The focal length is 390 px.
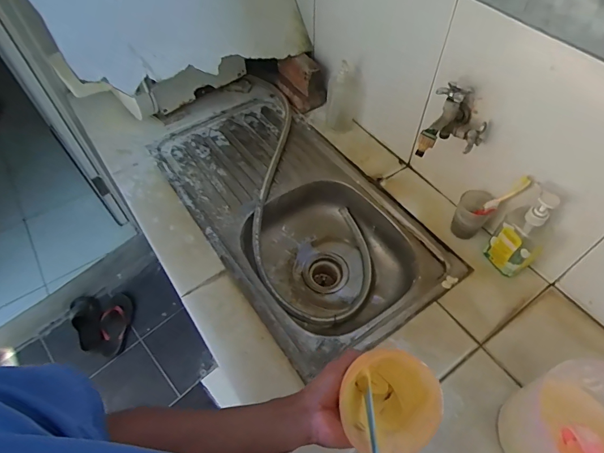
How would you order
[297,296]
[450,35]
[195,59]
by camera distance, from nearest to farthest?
1. [450,35]
2. [297,296]
3. [195,59]

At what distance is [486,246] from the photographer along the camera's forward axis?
0.780 meters

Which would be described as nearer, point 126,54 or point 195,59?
point 126,54

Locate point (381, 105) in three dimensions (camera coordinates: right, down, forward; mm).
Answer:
(191, -293, 930)

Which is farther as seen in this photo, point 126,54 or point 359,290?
point 359,290

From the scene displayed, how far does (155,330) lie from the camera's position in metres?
1.587

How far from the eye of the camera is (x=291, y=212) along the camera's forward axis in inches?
36.75

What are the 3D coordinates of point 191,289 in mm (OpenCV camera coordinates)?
(-218, 124, 761)

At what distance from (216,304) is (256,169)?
0.355m

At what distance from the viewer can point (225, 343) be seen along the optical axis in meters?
0.735

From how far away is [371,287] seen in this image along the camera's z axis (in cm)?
88.0

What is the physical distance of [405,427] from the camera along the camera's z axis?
45.9 cm

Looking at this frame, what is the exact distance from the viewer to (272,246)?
0.933m

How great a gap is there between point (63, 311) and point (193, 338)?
56.6 cm

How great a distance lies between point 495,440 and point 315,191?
59.7cm

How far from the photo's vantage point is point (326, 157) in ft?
3.135

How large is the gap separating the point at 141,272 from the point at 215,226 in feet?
3.371

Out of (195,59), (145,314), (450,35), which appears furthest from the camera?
(145,314)

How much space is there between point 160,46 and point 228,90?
256 millimetres

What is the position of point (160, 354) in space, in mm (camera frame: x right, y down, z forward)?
(-596, 538, 1622)

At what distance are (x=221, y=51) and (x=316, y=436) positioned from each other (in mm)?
1103

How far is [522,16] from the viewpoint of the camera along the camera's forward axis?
1.862 ft

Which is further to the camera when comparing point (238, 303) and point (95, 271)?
point (95, 271)
